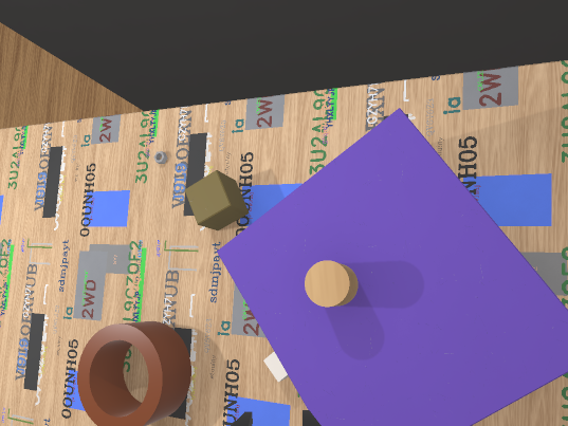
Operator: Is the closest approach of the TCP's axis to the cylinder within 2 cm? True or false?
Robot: false
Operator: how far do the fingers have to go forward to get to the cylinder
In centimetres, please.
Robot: 13.2 cm
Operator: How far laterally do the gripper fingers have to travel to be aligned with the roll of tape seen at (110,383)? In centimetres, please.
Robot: left 20.1 cm
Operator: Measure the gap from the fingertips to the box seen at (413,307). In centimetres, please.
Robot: 16.3 cm
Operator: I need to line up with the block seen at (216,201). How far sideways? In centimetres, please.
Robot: left 7.5 cm
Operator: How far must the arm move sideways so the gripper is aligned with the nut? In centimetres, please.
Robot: left 15.9 cm
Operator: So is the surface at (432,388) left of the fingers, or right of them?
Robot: right
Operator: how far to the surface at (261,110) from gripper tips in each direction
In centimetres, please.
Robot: left 3.4 cm, then up 17.6 cm, then forward 32.0 cm
